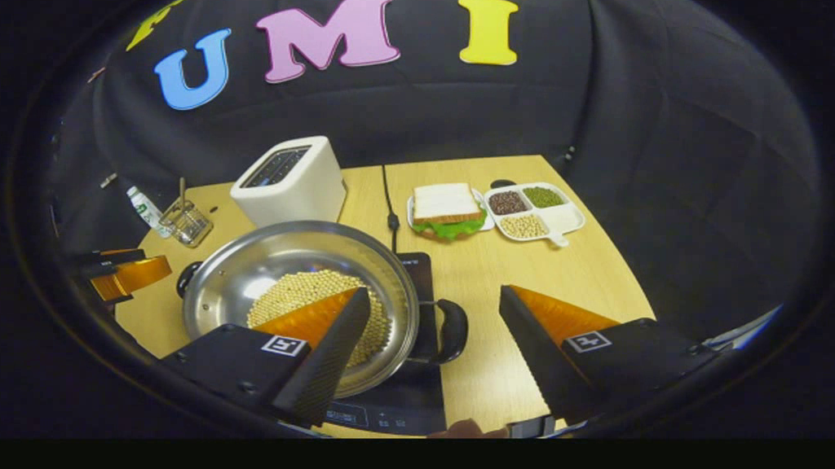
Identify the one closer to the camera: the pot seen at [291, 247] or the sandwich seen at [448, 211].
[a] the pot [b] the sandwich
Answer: [a]
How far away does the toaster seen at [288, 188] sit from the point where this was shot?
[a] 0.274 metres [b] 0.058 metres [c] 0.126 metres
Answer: [a]
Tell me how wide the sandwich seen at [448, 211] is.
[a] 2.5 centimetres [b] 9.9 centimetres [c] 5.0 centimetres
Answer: [b]
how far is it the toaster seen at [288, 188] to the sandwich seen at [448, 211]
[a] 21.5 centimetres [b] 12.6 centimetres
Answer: [a]
